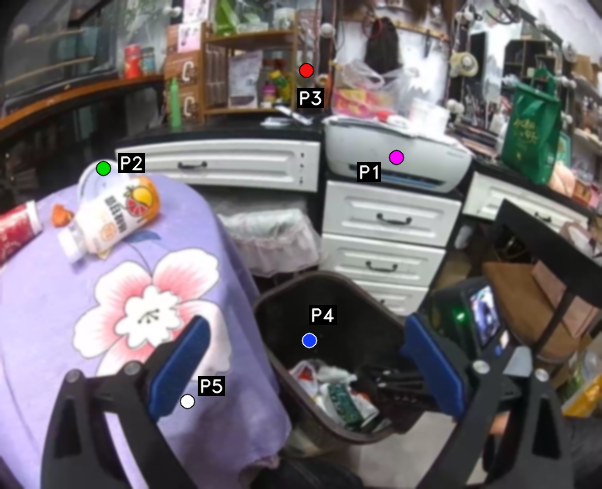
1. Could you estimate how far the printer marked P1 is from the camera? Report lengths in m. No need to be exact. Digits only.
0.57
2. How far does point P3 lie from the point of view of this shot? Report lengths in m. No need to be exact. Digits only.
0.77
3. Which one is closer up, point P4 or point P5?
point P5
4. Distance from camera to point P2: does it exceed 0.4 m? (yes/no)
No.
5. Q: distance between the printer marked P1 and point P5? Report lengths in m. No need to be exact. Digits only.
0.64
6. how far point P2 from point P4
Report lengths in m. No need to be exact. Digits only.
0.54
